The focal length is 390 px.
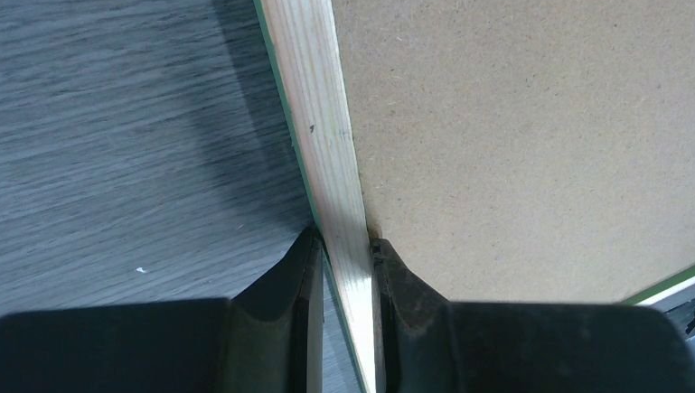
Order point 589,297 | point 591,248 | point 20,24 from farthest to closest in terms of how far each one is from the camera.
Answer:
point 589,297
point 591,248
point 20,24

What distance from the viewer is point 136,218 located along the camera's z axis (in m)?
0.123

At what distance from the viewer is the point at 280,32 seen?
96 millimetres

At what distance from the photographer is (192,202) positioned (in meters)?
0.127

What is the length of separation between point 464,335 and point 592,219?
19.9 cm

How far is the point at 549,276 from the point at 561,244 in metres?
0.025

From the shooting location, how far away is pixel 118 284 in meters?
0.137

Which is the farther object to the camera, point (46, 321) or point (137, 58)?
point (137, 58)

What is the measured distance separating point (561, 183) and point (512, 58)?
72 mm

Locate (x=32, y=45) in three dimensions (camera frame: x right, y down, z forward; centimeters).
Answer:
(-7.0, -3.4, 8.9)

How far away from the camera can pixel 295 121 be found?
109 millimetres

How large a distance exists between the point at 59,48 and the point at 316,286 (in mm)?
81

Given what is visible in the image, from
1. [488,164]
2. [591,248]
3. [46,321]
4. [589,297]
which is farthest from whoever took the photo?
[589,297]

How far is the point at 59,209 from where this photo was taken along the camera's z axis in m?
0.113

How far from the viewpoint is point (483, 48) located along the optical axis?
118mm

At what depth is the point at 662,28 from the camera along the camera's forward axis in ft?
0.441

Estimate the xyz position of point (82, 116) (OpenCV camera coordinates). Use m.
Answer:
(-0.067, -0.021, 0.101)

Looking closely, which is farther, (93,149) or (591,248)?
(591,248)

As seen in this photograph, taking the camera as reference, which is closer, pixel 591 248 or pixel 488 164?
pixel 488 164

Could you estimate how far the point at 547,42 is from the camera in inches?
4.86

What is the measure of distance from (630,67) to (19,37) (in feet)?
0.609

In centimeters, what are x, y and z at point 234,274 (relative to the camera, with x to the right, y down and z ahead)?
(-4.3, 3.0, 15.2)

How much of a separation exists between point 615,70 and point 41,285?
0.210 m
